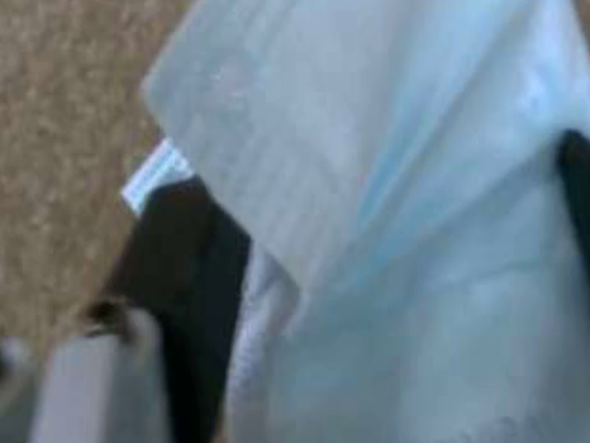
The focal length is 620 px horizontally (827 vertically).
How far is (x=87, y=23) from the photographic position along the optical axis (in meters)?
0.134

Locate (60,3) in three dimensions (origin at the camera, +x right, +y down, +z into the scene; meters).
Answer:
(-0.051, -0.036, 0.137)

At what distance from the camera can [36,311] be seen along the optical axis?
12.7 centimetres

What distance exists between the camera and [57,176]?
0.426 ft

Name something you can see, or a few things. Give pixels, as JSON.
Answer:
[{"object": "pale-blue pleated face mask", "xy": [419, 237]}]

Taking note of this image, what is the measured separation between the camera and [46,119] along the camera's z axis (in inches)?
5.22

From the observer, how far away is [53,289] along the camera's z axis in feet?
0.417

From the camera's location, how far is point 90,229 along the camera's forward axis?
0.127 metres

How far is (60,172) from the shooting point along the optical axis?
0.130m

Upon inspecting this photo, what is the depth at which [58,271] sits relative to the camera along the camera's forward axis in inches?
4.99

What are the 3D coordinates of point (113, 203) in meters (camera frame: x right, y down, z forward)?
(-0.036, -0.003, 0.127)
